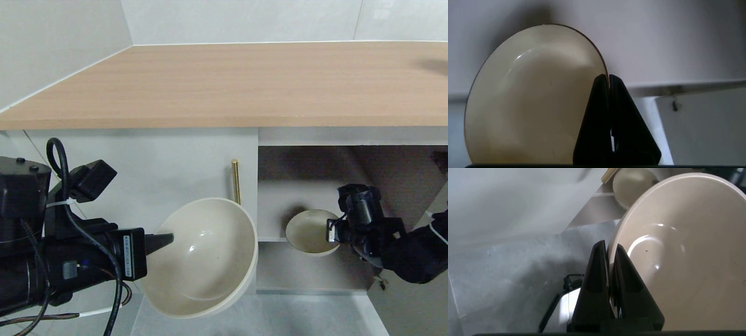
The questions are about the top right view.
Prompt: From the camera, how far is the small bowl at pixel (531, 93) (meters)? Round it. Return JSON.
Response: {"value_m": 0.16}

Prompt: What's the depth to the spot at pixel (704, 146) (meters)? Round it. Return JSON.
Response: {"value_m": 0.26}

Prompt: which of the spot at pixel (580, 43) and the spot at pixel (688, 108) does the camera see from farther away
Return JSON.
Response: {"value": "spot at pixel (688, 108)"}

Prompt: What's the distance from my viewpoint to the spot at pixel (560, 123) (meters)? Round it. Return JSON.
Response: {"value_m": 0.15}

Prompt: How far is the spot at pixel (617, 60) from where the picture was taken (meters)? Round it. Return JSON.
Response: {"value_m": 0.17}

